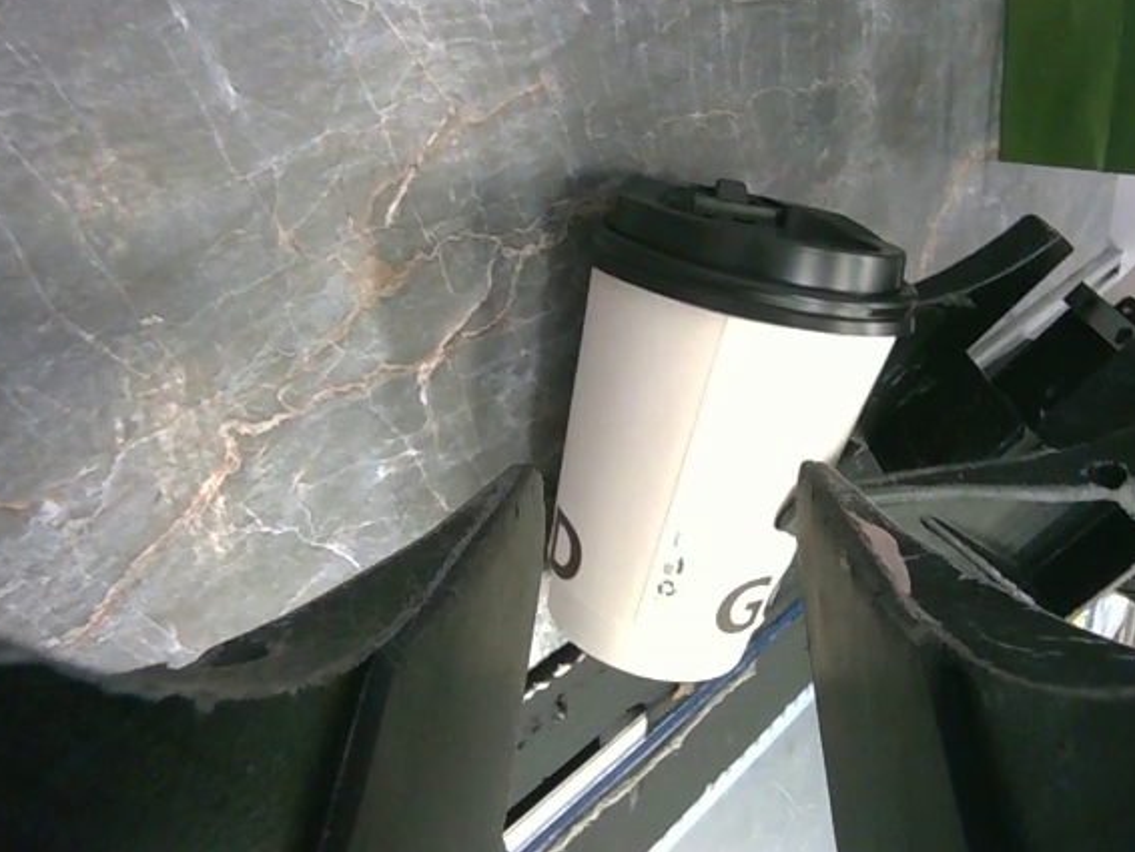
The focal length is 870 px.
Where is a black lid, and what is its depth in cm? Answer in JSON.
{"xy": [767, 261], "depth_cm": 19.9}
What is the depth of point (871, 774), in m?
0.093
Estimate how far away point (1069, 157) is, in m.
0.443
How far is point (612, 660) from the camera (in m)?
0.232
